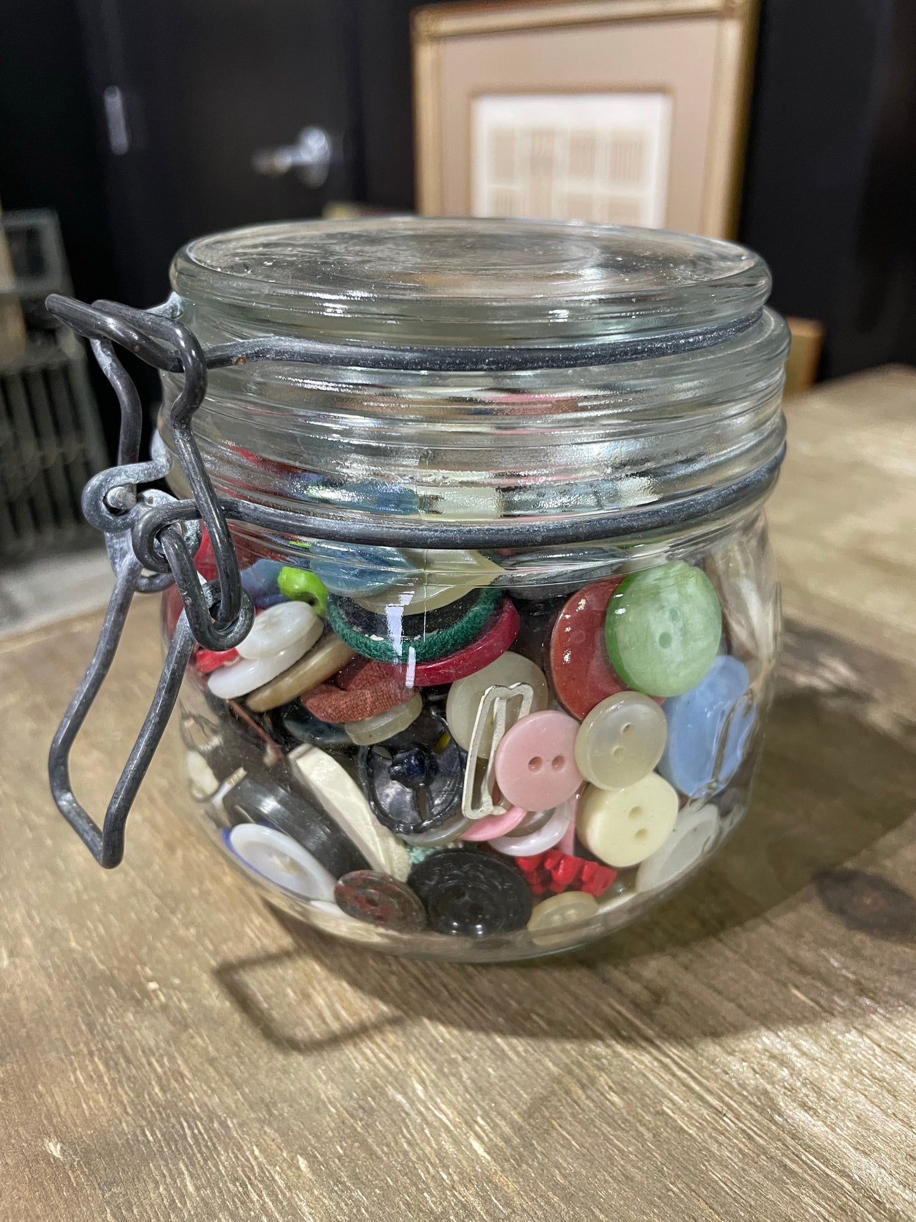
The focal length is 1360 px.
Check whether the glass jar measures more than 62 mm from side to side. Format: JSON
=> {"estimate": true}
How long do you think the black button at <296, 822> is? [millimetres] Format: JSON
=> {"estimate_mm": 25}
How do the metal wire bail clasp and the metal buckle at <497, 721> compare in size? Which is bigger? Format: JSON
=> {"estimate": "metal wire bail clasp"}
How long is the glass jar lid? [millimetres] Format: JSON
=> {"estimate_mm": 94}
